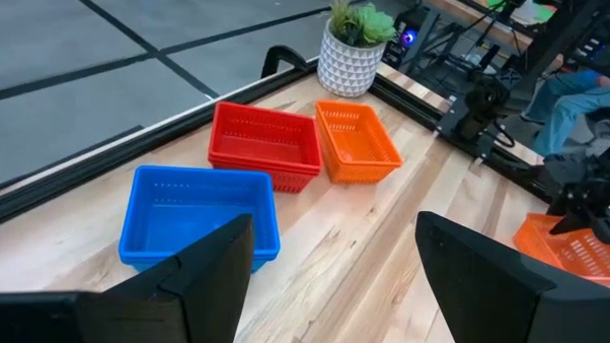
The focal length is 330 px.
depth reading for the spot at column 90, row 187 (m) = 0.418
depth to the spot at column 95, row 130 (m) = 1.726
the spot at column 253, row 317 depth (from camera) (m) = 0.366
